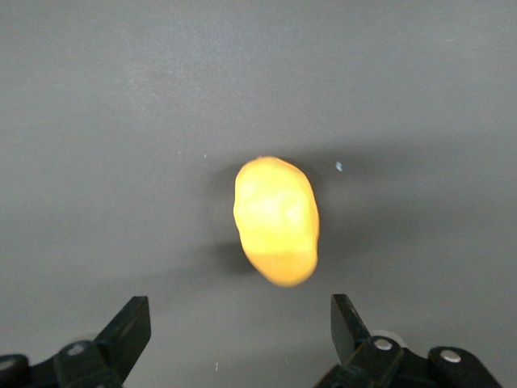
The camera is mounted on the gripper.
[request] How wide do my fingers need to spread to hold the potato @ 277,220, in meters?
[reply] 0.06 m
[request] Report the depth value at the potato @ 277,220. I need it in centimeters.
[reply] 20 cm
